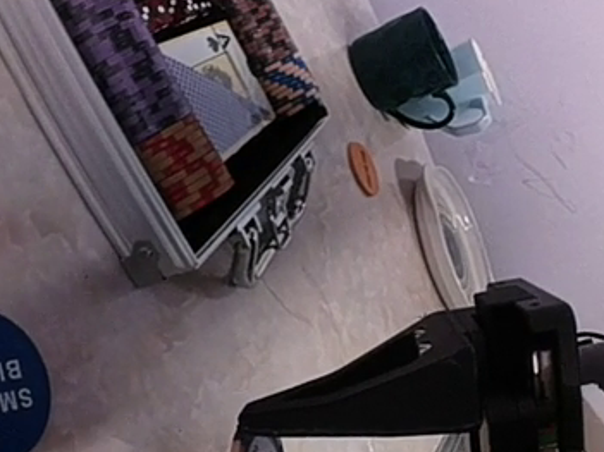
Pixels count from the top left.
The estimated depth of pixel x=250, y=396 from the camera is 28.4 centimetres.
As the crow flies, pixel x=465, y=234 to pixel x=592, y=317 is 24.5 centimetres.
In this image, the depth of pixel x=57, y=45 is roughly 20.2 centimetres.
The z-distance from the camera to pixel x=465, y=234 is 70.6 centimetres.
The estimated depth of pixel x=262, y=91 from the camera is 34.4 centimetres.
